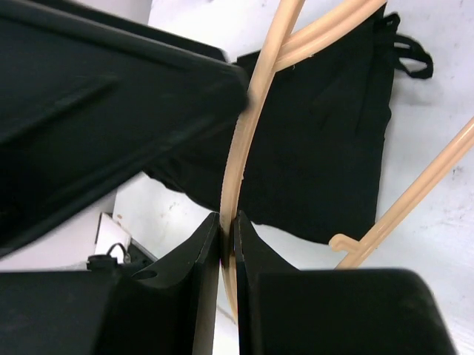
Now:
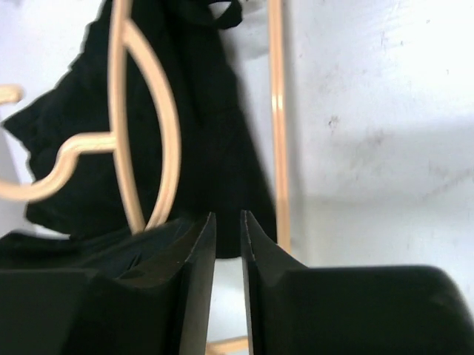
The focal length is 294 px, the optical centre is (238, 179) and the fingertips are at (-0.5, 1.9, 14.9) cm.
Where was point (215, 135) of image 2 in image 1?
[360, 146]
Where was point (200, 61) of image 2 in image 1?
[376, 91]
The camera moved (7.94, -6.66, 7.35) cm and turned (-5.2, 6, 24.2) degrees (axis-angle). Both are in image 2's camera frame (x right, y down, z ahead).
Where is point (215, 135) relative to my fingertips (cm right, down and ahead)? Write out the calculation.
Match in image 1: (360, 146)
Lens distortion: small
Corrected for the turn = (360, 146) rotated by (5.2, -6, -24.2) degrees = (299, 80)
Disparity in x = 299 - 215 = 84 px
Pixels from centre = 299 - 238 = 61 px
Depth = (focal length * move right - pixels from centre * move ahead) / disparity = (294 * 7.94 - 61 * 7.35) / 84 = (2334.36 - 448.35) / 84 = 1886.01 / 84 = 22.5 cm
Right of the camera = (x - centre x) * depth / focal length = (215 - 238) * 22.5 / 294 = -1.8 cm
Down from the camera = (y - centre y) * depth / focal length = (135 - 179) * 22.5 / 294 = -3.4 cm
Offset = (right, down, depth) - fingertips = (-1.8, -3.4, 22.5) - (-0.5, 1.9, 14.9) = (-1.3, -5.3, 7.6) cm
Would closing now pinch that exact spot? no
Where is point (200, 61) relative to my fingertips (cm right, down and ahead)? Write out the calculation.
Match in image 1: (376, 91)
Lens distortion: small
Corrected for the turn = (376, 91) rotated by (5.2, -6, -24.2) degrees = (292, 22)
Disparity in x = 292 - 200 = 92 px
Pixels from centre = 292 - 238 = 54 px
Depth = (focal length * move right - pixels from centre * move ahead) / disparity = (294 * 7.94 - 54 * 7.35) / 92 = (2334.36 - 396.9) / 92 = 1937.46 / 92 = 21.1 cm
Right of the camera = (x - centre x) * depth / focal length = (200 - 238) * 21.1 / 294 = -2.7 cm
Down from the camera = (y - centre y) * depth / focal length = (61 - 179) * 21.1 / 294 = -8.5 cm
Offset = (right, down, depth) - fingertips = (-2.7, -8.5, 21.1) - (-0.5, 1.9, 14.9) = (-2.2, -10.4, 6.2) cm
Would closing now pinch that exact spot? no
